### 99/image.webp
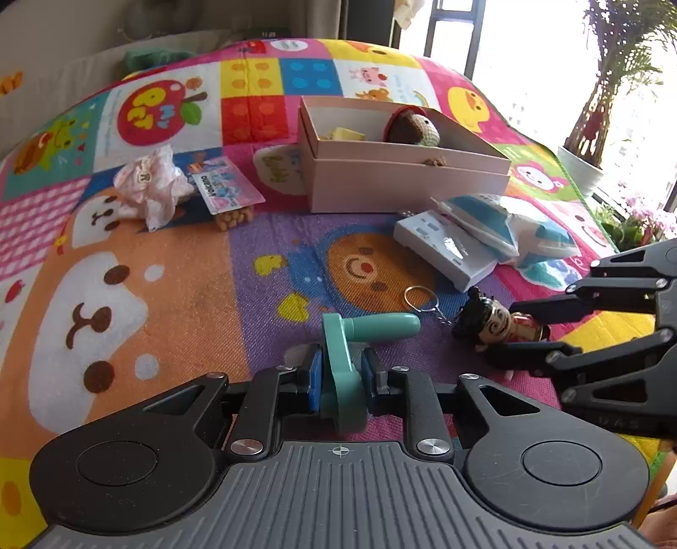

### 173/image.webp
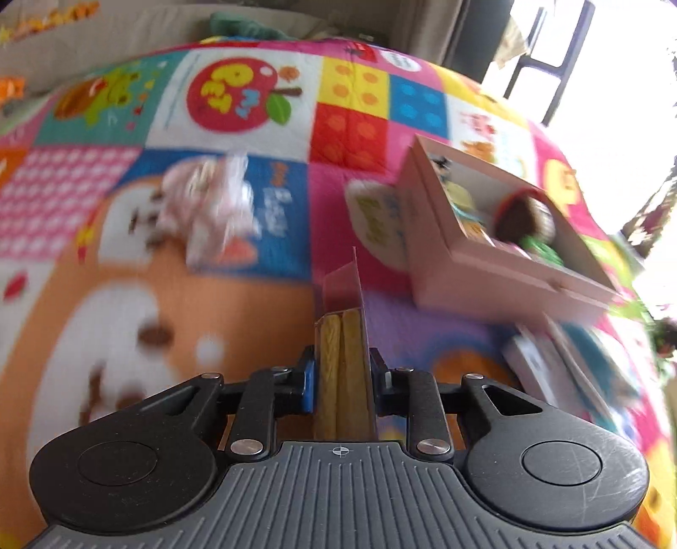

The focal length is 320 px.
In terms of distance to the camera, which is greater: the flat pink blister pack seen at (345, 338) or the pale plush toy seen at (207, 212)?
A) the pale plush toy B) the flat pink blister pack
A) the pale plush toy
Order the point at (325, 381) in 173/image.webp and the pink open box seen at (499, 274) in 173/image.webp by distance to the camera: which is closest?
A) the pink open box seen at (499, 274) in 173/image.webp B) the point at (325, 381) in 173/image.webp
B) the point at (325, 381) in 173/image.webp
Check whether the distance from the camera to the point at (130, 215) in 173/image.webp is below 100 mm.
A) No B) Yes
A) No
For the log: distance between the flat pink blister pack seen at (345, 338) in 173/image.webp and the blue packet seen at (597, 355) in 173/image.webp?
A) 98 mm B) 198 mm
B) 198 mm
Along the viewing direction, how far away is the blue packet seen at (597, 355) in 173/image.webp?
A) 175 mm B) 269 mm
A) 175 mm
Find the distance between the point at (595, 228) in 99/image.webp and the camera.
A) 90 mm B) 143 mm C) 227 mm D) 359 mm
D) 359 mm
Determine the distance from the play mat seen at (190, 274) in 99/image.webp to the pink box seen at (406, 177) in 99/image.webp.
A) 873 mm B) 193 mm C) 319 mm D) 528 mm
B) 193 mm
